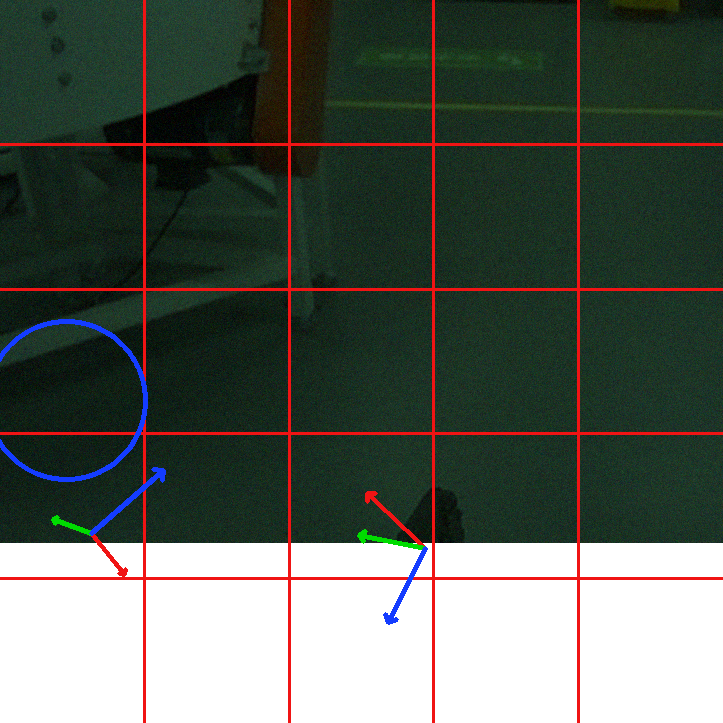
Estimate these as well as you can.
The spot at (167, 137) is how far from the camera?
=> 1.78 m
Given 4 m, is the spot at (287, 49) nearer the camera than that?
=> yes
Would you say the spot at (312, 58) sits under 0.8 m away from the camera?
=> no
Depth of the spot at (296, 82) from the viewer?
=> 1.71 m
